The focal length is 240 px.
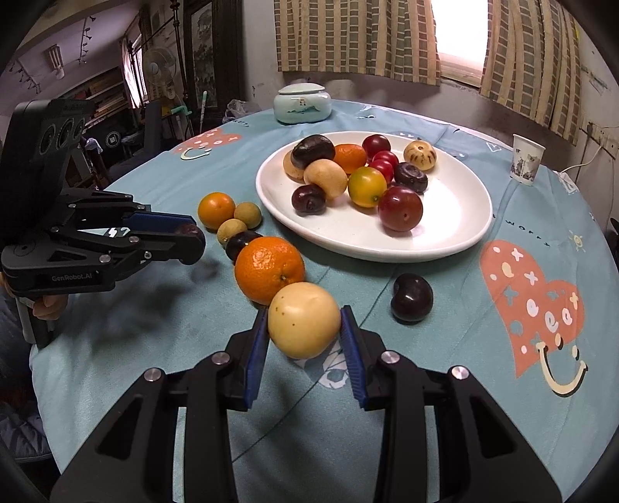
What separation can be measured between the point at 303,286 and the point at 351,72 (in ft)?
3.73

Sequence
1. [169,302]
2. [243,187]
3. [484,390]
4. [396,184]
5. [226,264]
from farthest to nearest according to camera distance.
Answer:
[243,187], [396,184], [226,264], [169,302], [484,390]

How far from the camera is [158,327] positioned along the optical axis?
150 mm

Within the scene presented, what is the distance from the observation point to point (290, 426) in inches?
4.15

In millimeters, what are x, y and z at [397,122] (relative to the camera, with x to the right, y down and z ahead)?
(215, -308, 471)

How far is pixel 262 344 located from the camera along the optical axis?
0.320 ft

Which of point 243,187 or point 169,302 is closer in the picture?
point 169,302

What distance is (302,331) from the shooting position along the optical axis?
0.10 meters

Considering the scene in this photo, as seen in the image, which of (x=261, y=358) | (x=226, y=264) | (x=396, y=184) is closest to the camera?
(x=261, y=358)

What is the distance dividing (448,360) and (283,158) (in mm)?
274

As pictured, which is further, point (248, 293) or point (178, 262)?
point (178, 262)

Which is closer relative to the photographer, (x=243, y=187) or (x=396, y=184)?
(x=396, y=184)

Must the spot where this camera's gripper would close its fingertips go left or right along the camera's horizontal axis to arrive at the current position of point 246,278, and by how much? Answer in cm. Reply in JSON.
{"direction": "left", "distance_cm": 3.9}

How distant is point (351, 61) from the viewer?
2.644 feet

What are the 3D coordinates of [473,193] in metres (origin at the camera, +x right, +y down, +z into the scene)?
(0.189, -0.067, 0.214)

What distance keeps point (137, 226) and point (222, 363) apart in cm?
13.7

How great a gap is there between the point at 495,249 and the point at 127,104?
4.56 m

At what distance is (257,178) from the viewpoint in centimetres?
22.8

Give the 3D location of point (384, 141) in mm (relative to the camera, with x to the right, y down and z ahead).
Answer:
(103, -147, 275)

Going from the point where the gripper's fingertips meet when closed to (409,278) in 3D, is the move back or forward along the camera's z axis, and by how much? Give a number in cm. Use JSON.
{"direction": "forward", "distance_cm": 1.9}

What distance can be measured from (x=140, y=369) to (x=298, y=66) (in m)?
1.38

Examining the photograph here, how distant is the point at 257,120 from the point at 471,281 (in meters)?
0.55

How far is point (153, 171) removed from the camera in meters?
0.36

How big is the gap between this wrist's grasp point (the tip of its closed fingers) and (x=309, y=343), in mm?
31

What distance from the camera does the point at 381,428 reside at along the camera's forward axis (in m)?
0.10

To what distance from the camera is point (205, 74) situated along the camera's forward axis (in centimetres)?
123.0

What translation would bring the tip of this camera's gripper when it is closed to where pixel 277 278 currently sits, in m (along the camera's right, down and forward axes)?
(-0.018, -0.021, 0.013)
